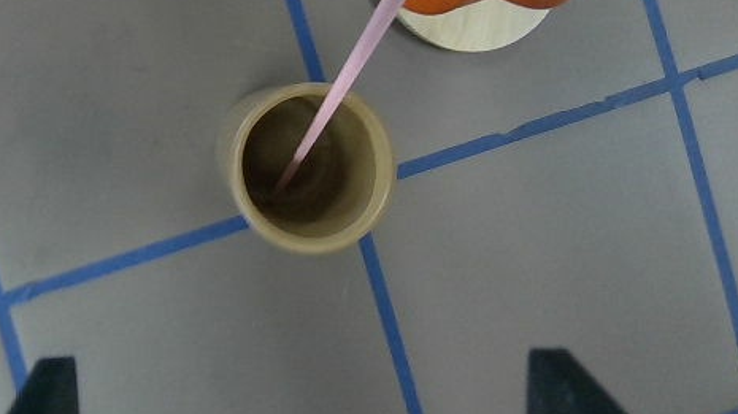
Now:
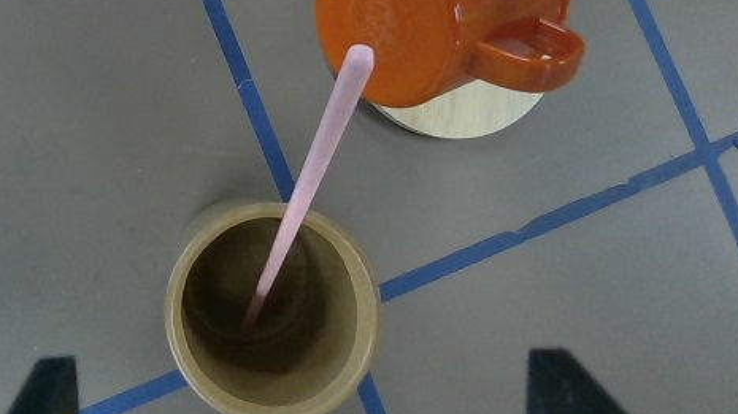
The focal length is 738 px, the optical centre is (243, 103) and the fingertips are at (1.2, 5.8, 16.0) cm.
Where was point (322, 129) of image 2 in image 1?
[372, 23]
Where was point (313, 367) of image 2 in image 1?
[334, 217]
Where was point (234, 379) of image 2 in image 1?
[273, 220]
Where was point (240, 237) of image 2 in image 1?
[277, 118]
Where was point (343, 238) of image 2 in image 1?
[373, 115]
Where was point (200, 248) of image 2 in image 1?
[259, 115]
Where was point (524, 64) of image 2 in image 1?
out of view
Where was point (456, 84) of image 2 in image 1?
out of view
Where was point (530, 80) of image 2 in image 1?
out of view
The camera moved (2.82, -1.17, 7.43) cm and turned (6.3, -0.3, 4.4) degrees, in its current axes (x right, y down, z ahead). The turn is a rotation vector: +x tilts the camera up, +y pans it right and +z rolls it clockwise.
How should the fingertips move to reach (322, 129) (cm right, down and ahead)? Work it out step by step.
In image 1: (372, 23)
Lens distortion: small
With the camera's turn undone = (372, 23) rotated by (-6.3, 0.3, -4.4) degrees = (372, 95)
Disparity in x = 372 - 322 = 50 px
Pixels from centre = 372 - 243 = 129 px
Depth = (focal length · move right - pixels from centre · move ahead) / disparity = (738 · 2.82 - 129 · 7.43) / 50 = (2081.16 - 958.47) / 50 = 1122.69 / 50 = 22.5 cm
Right of the camera = (x - centre x) · depth / focal length = (322 - 243) · 22.5 / 738 = 2.4 cm
Down from the camera = (y - centre y) · depth / focal length = (129 - 103) · 22.5 / 738 = 0.8 cm
Offset = (right, down, depth) - fingertips = (2.4, 0.8, 22.5) - (1.2, 5.8, 16.0) = (1.2, -5.0, 6.5) cm
If I closed now, would that point be between the fingertips? no
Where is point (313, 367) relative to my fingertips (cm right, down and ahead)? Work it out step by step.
In image 1: (334, 217)
Lens distortion: small
With the camera's turn undone = (334, 217) rotated by (-6.3, 0.3, -4.4) degrees = (352, 294)
Disparity in y = 294 - 367 = -73 px
Pixels from centre = 294 - 103 = 191 px
Depth = (focal length · move down - pixels from centre · move ahead) / disparity = (738 · (-1.17) - 191 · 7.43) / (-73) = (-863.46 - 1419.13) / (-73) = -2282.59 / (-73) = 31.3 cm
Right of the camera = (x - centre x) · depth / focal length = (313 - 243) · 31.3 / 738 = 3.0 cm
Down from the camera = (y - centre y) · depth / focal length = (367 - 103) · 31.3 / 738 = 11.2 cm
Offset = (right, down, depth) - fingertips = (3.0, 11.2, 31.3) - (1.2, 5.8, 16.0) = (1.8, 5.4, 15.3) cm
If I closed now, would that point be between the fingertips? no
